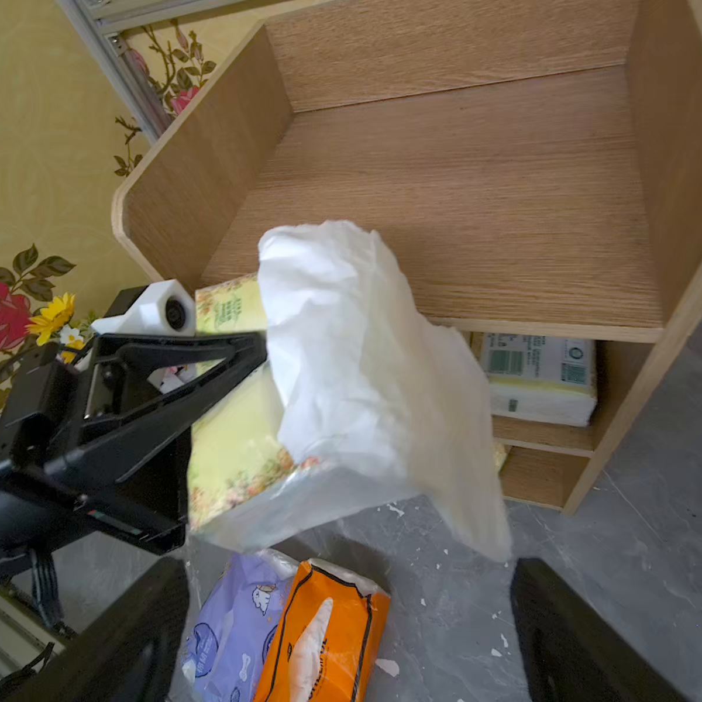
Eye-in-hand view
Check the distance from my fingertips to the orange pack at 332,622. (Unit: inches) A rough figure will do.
14 in.
